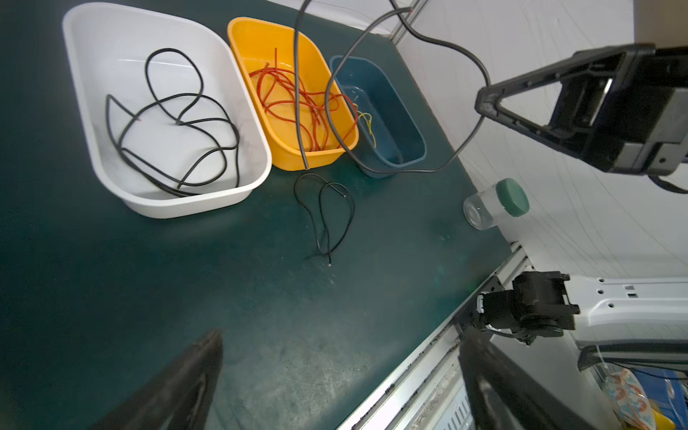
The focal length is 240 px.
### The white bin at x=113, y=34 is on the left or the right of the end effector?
left

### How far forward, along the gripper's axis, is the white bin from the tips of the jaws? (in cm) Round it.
29

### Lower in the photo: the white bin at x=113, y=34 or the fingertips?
the fingertips

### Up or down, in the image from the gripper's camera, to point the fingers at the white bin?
up

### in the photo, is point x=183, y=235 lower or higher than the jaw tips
higher

